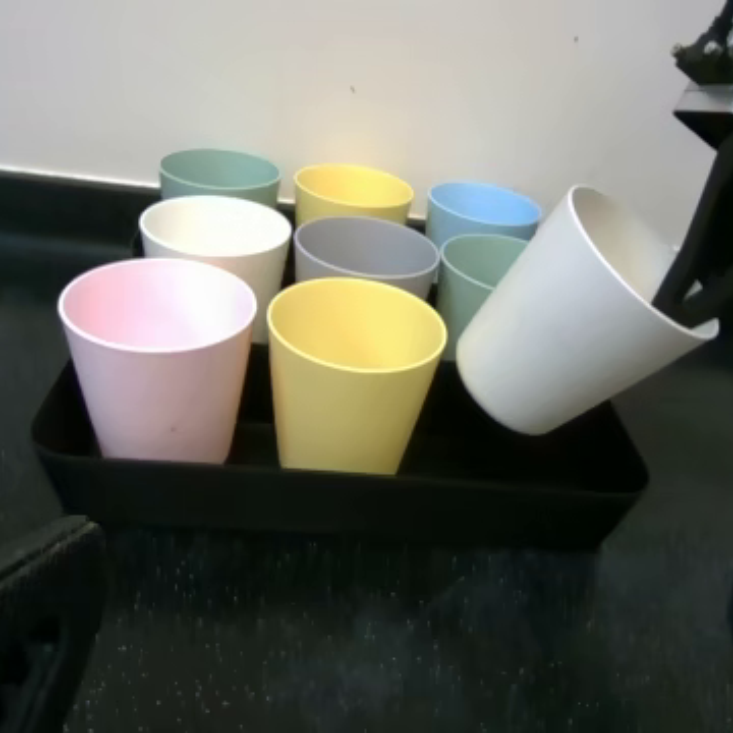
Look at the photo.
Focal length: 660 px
I'm curious how long the white cup at pixel <581, 308> is.
(1) 892 mm (2) 423 mm (3) 95 mm (4) 200 mm
(3)
What is the direct line distance between the pink cup at pixel <157, 357> and the white cup at pixel <581, 308>?
(1) 149 mm (2) 305 mm (3) 104 mm (4) 213 mm
(1)
How wide is the white cup at pixel <581, 308>, for grasping purposes?
(1) 187 mm (2) 322 mm (3) 63 mm (4) 108 mm
(3)
How far does the yellow cup at pixel <355, 371> lie from the point of view of this shot?
(1) 367 mm (2) 241 mm
(2)
Not the length, the width: how wide is the yellow cup at pixel <355, 371>?
(1) 40 mm (2) 25 mm (3) 64 mm (4) 16 mm
(3)
